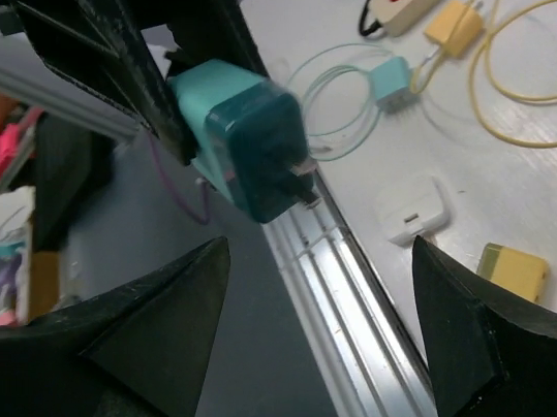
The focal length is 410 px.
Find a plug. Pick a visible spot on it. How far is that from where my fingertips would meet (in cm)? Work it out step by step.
Where the fingertips would meet: pixel (319, 245), depth ≈ 14.9 cm
Plug: pixel (248, 151), depth ≈ 11.4 cm
Forward = object depth − fingertip depth = 11.4 − 14.9 = -3.5 cm
Right of the fingertips ≈ -1.9 cm
Down from the fingertips ≈ -3.1 cm
Straight-line distance = √(forward² + right² + down²) = √((-3.5)² + (-1.9)² + (-3.1)²) = 5.0 cm
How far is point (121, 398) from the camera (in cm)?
7.4
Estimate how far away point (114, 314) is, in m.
0.077
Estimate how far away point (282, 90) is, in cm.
11.8
